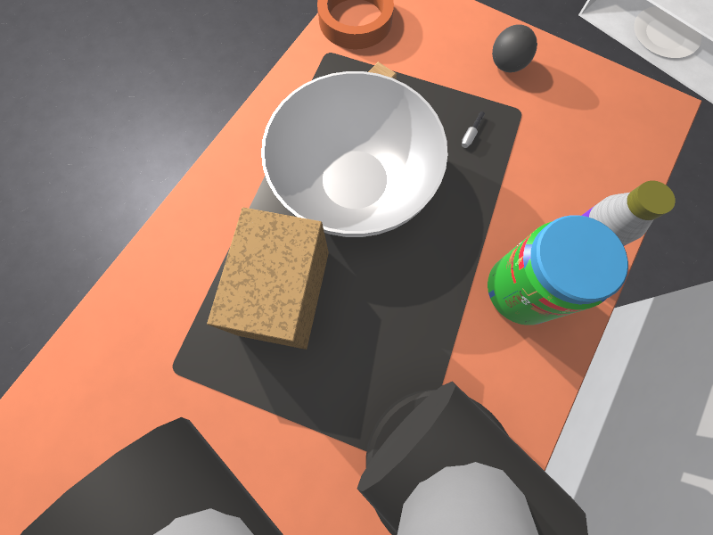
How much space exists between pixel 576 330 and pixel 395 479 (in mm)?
283

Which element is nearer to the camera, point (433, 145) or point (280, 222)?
point (280, 222)

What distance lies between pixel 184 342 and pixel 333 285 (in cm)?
17.1

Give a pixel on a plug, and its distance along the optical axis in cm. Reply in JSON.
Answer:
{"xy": [471, 131], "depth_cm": 47.1}

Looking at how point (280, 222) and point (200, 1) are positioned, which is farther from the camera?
point (200, 1)

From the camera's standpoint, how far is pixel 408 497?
0.24 m

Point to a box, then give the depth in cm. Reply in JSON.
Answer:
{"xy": [271, 278], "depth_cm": 33.7}

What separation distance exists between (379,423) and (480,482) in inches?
6.10

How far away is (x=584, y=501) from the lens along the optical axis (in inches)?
30.77

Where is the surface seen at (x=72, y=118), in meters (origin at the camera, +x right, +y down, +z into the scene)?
(-1.031, -0.542, 1.394)

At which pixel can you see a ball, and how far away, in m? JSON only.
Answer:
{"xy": [514, 48], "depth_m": 0.467}

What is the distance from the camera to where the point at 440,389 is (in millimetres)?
315

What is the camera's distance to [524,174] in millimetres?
469

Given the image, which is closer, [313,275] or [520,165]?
[313,275]

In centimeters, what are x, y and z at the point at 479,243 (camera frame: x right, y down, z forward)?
(14.1, -2.7, 44.3)

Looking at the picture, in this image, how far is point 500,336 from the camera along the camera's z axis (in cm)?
41.4

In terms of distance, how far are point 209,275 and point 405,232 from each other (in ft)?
0.75

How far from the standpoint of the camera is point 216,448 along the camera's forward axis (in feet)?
1.26

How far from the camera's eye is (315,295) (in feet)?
1.32

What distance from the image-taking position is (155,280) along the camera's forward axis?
431 mm

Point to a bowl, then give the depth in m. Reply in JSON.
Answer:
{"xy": [355, 152], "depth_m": 0.472}
